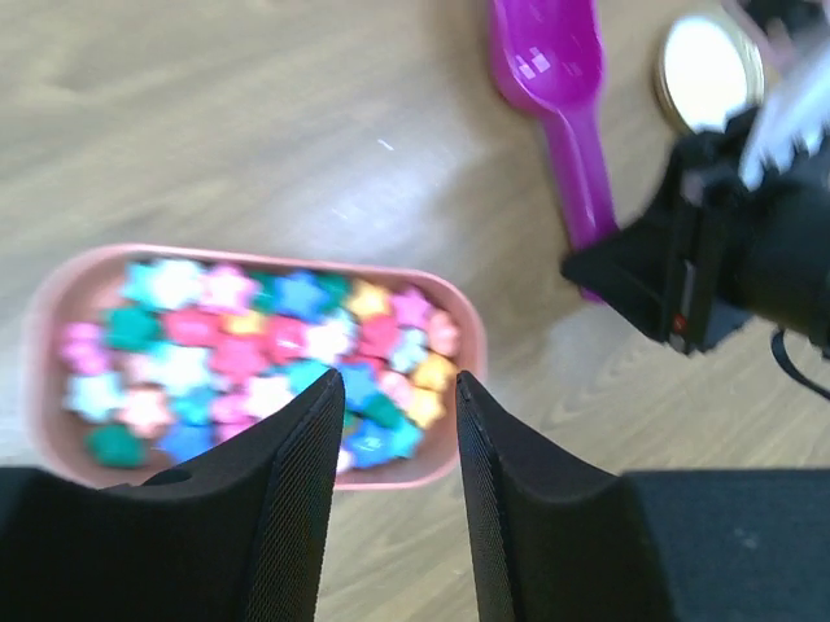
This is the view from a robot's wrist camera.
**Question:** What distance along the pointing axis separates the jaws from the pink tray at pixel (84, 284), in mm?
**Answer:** 68 millimeters

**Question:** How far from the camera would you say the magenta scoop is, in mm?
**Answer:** 286 millimeters

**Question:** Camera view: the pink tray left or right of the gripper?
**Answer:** left

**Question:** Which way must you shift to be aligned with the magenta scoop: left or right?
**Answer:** right

